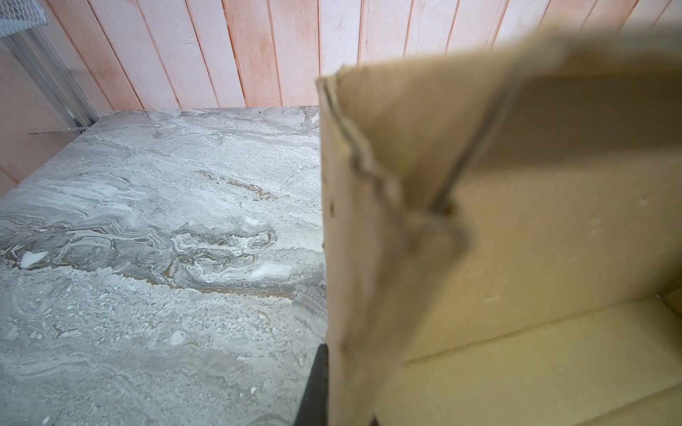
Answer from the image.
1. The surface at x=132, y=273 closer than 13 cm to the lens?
No.
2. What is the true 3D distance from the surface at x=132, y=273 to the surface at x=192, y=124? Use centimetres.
26.7
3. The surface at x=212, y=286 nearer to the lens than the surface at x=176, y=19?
Yes.
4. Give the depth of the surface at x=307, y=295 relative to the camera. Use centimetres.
20.1
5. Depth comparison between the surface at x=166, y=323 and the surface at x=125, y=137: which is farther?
surface at x=125, y=137
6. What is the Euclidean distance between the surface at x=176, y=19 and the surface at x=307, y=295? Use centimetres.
43.1
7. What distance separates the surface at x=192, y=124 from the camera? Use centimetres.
39.4
